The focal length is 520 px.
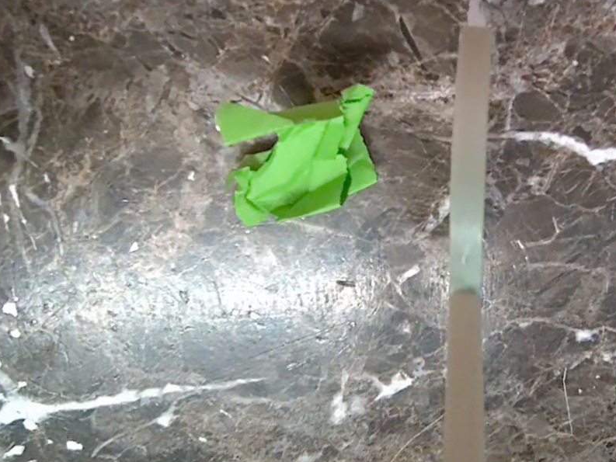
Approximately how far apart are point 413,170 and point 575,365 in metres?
0.12

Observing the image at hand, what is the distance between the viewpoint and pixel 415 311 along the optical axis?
238mm

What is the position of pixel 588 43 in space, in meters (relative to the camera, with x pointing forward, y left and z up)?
(0.190, -0.113, 0.072)

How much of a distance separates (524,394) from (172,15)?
21.8 cm

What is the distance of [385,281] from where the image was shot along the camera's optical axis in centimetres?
23.5

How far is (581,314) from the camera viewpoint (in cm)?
22.8

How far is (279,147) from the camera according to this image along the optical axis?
20.7 centimetres

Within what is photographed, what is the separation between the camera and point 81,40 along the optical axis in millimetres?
218

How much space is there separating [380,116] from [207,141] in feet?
0.22

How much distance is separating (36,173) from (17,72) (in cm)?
3.5

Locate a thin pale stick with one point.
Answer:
[466, 189]

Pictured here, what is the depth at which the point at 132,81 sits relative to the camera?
22.1cm

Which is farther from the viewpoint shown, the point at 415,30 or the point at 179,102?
the point at 179,102

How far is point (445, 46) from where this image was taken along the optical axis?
0.20 meters

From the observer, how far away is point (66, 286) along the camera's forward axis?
25.2 cm

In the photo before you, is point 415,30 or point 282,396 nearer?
point 415,30

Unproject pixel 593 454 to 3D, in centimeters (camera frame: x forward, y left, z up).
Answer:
(25.3, -15.2, -11.4)

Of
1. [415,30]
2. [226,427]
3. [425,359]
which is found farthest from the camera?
[226,427]
